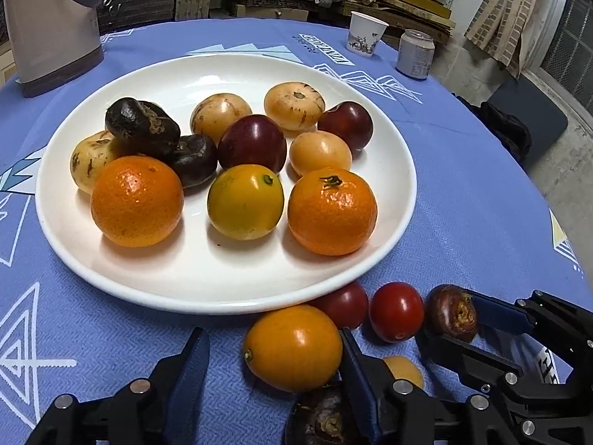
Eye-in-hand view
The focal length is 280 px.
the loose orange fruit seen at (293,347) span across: 3.7 cm.
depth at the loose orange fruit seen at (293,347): 9.4 cm.
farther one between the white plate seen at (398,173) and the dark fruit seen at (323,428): The white plate.
